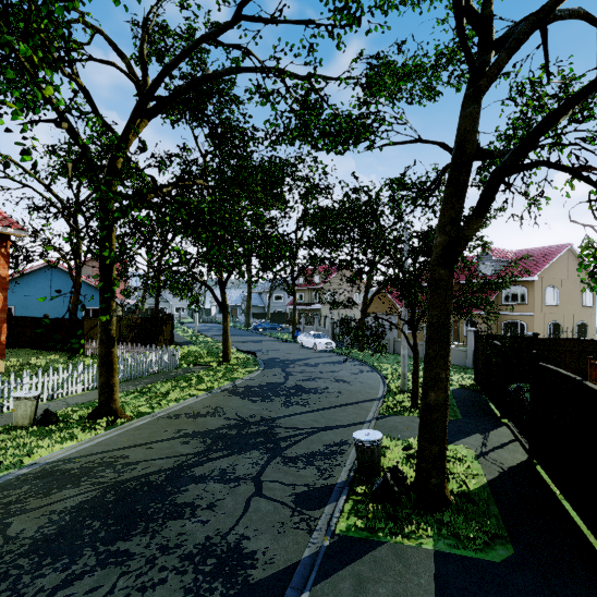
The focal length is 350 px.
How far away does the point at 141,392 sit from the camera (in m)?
14.2

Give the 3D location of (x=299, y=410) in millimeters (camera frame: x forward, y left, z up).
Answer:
(12681, -41, -4066)

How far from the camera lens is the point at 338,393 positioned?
15.2 meters

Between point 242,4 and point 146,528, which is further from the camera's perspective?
point 242,4

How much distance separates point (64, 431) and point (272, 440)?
5.78m

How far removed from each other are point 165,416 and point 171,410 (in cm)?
75

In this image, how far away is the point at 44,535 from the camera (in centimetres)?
575

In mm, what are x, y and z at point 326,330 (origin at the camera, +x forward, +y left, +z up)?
(38106, -3104, -3556)

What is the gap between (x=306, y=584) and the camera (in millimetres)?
4816

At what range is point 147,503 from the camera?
6657 mm

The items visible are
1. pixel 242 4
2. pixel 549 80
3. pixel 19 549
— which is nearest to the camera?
pixel 19 549

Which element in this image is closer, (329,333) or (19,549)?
(19,549)

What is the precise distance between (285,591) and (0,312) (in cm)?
1794

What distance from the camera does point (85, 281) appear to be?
33032 millimetres

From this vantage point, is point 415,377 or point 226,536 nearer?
point 226,536

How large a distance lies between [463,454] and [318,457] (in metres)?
3.66

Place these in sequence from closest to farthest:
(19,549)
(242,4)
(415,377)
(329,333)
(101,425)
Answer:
(19,549)
(242,4)
(101,425)
(415,377)
(329,333)

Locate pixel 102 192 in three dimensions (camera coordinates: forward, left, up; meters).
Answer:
(9.41, 5.19, 2.82)

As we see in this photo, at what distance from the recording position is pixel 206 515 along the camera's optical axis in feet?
20.7

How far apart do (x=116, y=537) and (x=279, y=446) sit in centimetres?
446

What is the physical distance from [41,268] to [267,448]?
1260 inches

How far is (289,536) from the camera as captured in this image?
580cm

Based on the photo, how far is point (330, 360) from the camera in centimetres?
2453
